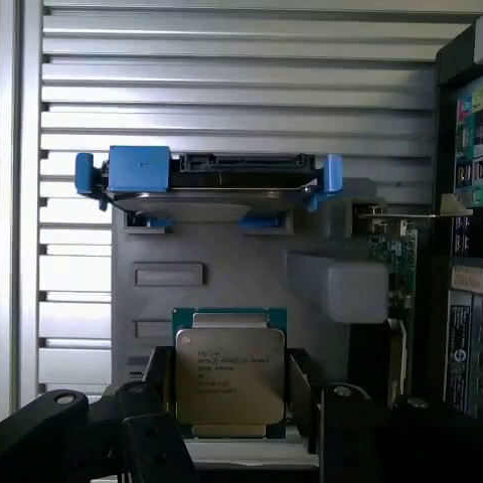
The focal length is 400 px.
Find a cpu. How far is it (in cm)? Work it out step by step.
Pixel: (229, 374)
Endpoints: (229, 309), (229, 436)
Size in pixels = 436 - 309 = 127 px
Actual size ~ 4.5 cm
Distance = focal length * actual size / size in pixels = 400 * 4.5 / 127 = 14.2 cm
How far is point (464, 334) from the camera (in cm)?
30.9
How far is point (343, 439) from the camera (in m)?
0.083
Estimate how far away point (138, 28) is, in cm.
32.4
